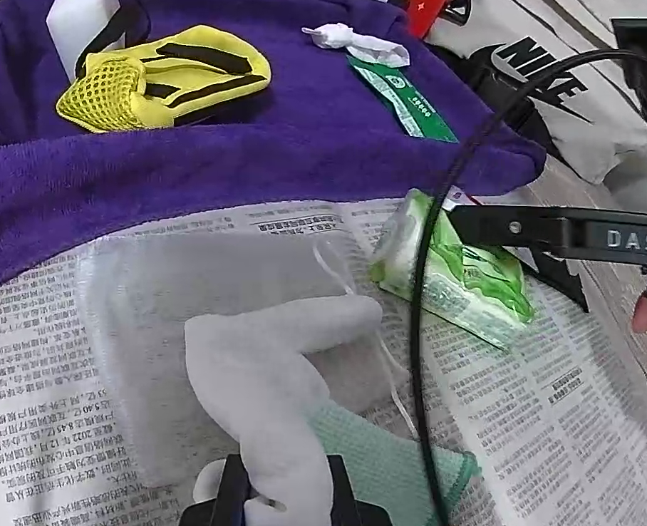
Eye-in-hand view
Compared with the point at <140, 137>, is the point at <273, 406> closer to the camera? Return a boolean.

true

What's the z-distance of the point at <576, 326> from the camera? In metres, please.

0.25

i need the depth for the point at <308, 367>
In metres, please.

0.14

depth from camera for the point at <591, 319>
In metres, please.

0.26

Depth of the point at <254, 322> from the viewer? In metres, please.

0.14

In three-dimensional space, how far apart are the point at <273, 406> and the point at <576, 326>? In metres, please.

0.22

